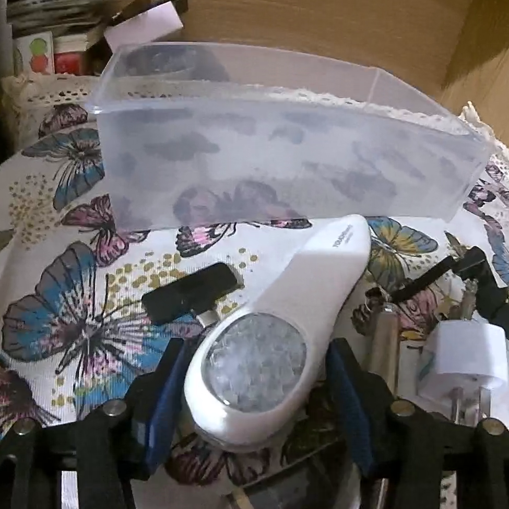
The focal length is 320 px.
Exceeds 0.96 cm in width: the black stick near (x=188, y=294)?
Yep
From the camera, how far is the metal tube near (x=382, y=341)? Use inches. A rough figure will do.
5 in
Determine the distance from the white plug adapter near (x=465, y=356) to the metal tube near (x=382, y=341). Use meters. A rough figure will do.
0.04 m
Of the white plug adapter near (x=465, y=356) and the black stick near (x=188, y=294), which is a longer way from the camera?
The black stick
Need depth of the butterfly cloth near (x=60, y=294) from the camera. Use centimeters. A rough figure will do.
13 cm
